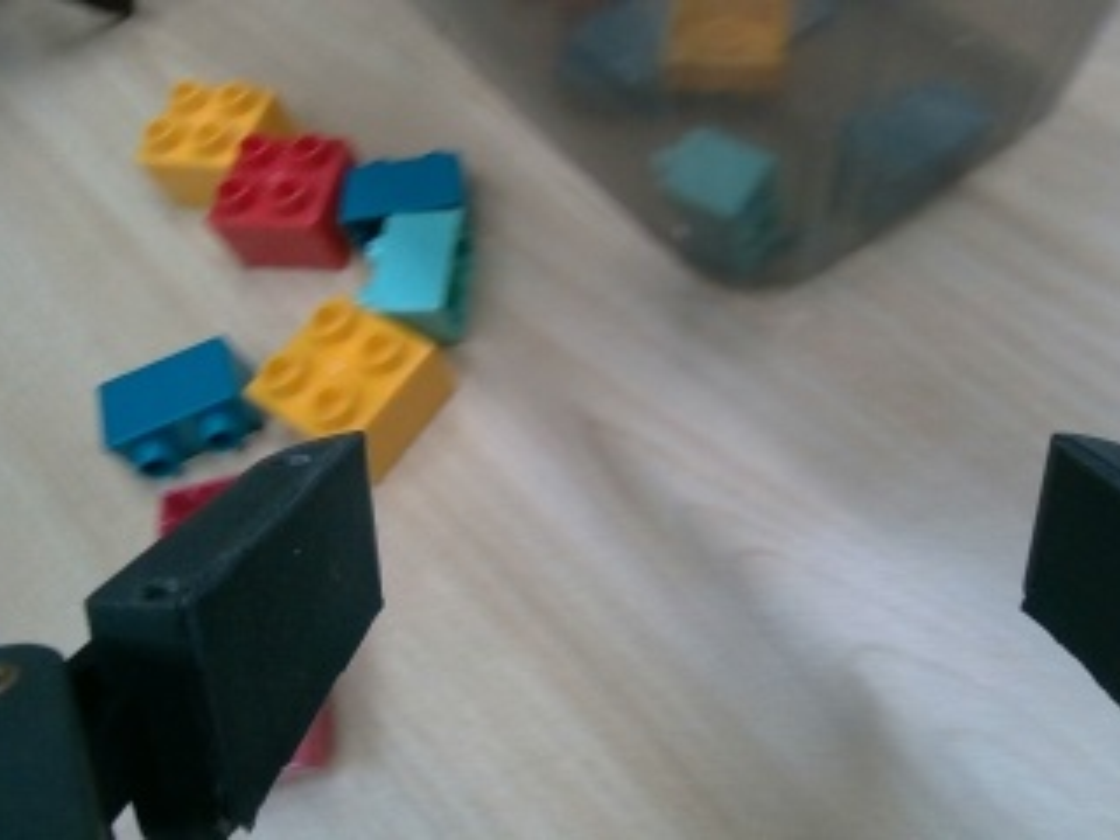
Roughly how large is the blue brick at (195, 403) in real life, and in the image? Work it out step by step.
True size: about 3.2 cm
Edge pixels: (107, 440), (243, 384)
Apparent size = sqrt((243 - 107)^2 + (440 - 384)^2) = 147 px
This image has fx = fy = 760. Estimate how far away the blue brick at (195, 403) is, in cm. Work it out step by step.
Distance = focal length * true size / apparent size = 760 * 3.2 / 147 = 16.5 cm
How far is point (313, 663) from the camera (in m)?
0.079
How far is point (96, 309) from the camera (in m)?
0.212
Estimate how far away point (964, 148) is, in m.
0.184
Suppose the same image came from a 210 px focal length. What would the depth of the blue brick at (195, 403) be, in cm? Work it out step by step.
Distance = focal length * true size / apparent size = 210 * 3.2 / 147 = 4.6 cm
